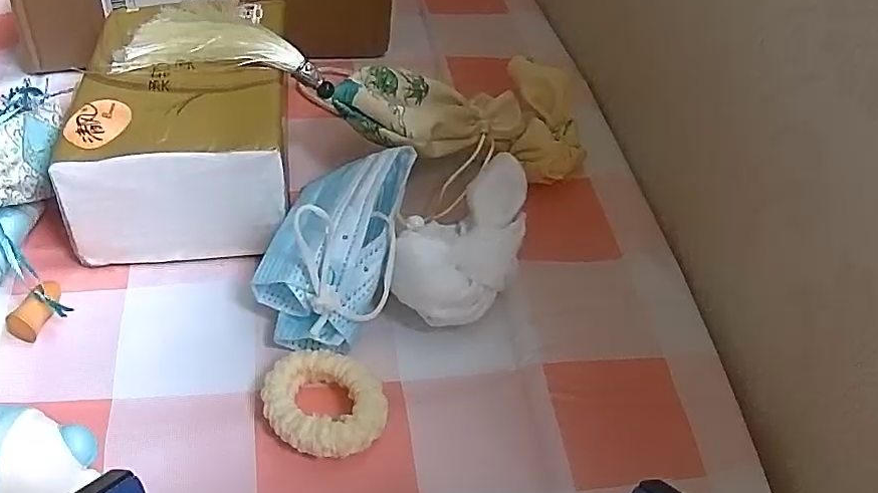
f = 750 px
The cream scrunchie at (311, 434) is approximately 4.4 cm in width.
